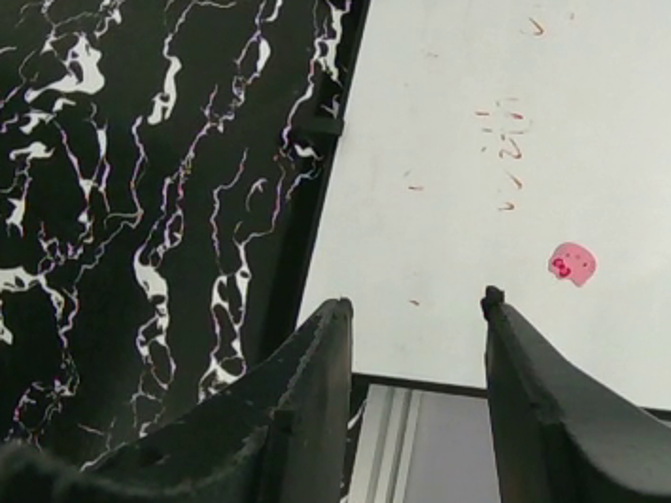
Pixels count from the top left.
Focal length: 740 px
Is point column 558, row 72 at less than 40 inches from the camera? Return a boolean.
True
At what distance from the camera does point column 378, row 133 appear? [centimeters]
About 54.0 centimeters from the camera.
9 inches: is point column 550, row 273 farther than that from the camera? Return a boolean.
True
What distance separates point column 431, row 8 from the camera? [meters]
It's 0.563 meters away.
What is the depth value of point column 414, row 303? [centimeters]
Maybe 48.4 centimeters.
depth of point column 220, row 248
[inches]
20.3 inches or so.
